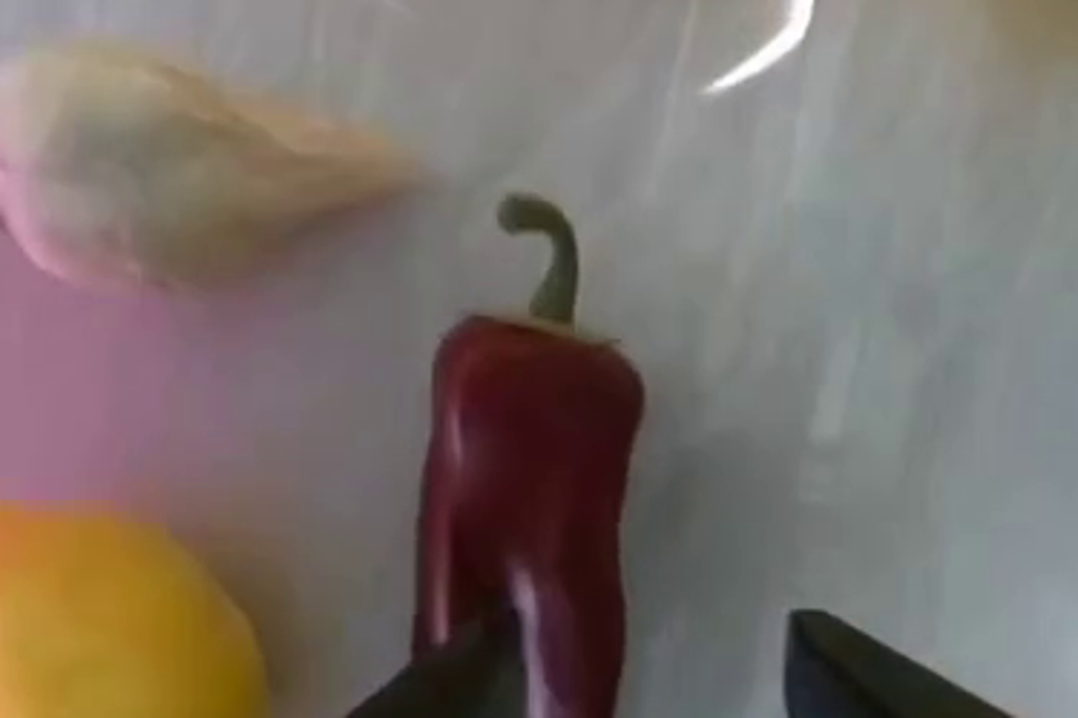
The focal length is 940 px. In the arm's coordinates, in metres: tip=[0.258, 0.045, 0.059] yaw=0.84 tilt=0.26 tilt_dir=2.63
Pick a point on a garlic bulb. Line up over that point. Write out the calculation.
Garlic bulb: pixel (162, 159)
Where the gripper would land: (657, 564)
Gap right in the image ≈ -0.071 m
Gap up in the image ≈ 0.066 m
Image right, in the arm's axes = (cos(yaw), sin(yaw)) = (cos(0.84), sin(0.84)) = (0.667, 0.745)
Image up, in the arm's axes = (-sin(yaw), cos(yaw)) = (-0.745, 0.667)
Move = gap right × image right + gap up × image up = -0.071 × (0.667, 0.745) + 0.066 × (-0.745, 0.667) = (-0.097, -0.009) m
Target = tip + move = (0.258, 0.045) + (-0.097, -0.009) = (0.161, 0.036) m
Distance to move = √((-0.097)² + (-0.009)²) = 0.097 m
Lined up before the move (within 0.02 m)? 0.097 ≥ 0.02, so no
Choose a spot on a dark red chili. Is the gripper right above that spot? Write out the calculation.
Dark red chili: pixel (527, 547)
Where the gripper would land: (657, 564)
Gap right in the image ≈ -0.020 m
Gap up in the image ≈ 0.009 m
Image right, in the arm's axes = (cos(yaw), sin(yaw)) = (cos(0.84), sin(0.84)) = (0.667, 0.745)
Image up, in the arm's axes = (-sin(yaw), cos(yaw)) = (-0.745, 0.667)
Move = gap right × image right + gap up × image up = -0.020 × (0.667, 0.745) + 0.009 × (-0.745, 0.667) = (-0.020, -0.009) m
Target = tip + move = (0.258, 0.045) + (-0.020, -0.009) = (0.238, 0.036) m
Distance to move = √((-0.020)² + (-0.009)²) = 0.022 m
Lined up (within 0.02 m)? 0.022 ≥ 0.02, so no
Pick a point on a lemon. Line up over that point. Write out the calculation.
Lemon: pixel (81, 670)
Where the gripper would land: (657, 564)
Gap right in the image ≈ -0.085 m
Gap up in the image ≈ -0.008 m
Image right, in the arm's axes = (cos(yaw), sin(yaw)) = (cos(0.84), sin(0.84)) = (0.667, 0.745)
Image up, in the arm's axes = (-sin(yaw), cos(yaw)) = (-0.745, 0.667)
Move = gap right × image right + gap up × image up = -0.085 × (0.667, 0.745) + (-0.008) × (-0.745, 0.667) = (-0.051, -0.069) m
Target = tip + move = (0.258, 0.045) + (-0.051, -0.069) = (0.207, -0.024) m
Distance to move = √((-0.051)² + (-0.069)²) = 0.086 m
Lined up before the move (within 0.02 m)? 0.086 ≥ 0.02, so no
